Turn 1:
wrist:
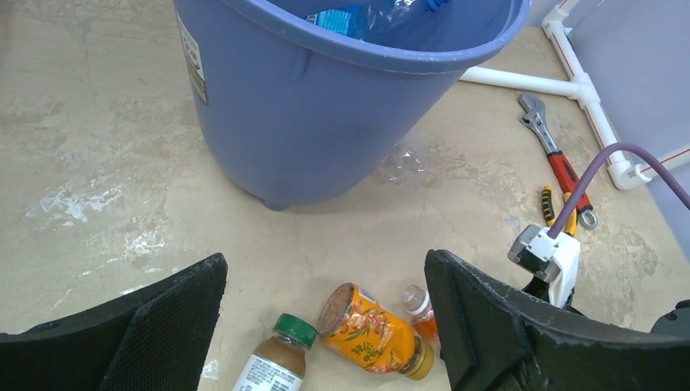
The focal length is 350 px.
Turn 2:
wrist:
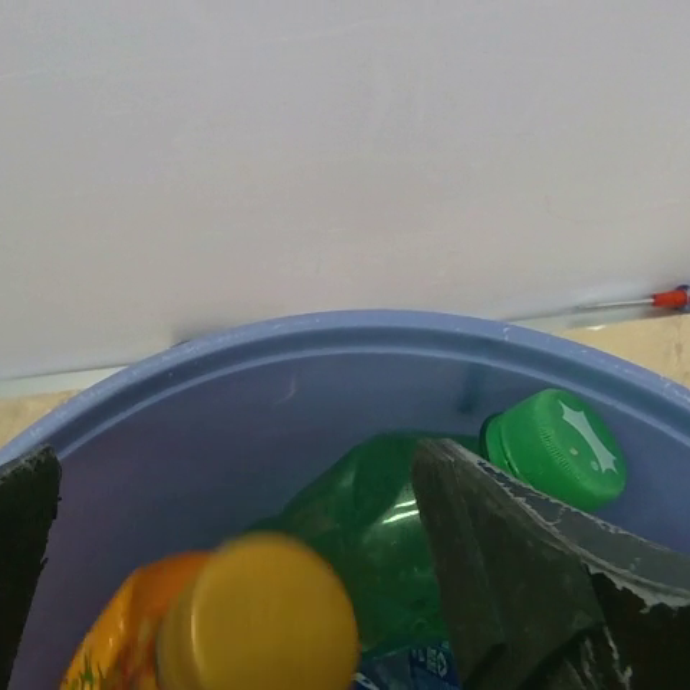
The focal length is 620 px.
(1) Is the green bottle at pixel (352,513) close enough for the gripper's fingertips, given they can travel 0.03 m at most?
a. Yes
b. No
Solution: b.
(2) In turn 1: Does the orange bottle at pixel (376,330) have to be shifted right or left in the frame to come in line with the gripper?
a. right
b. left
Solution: b.
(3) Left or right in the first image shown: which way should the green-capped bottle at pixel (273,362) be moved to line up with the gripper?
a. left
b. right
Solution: b.
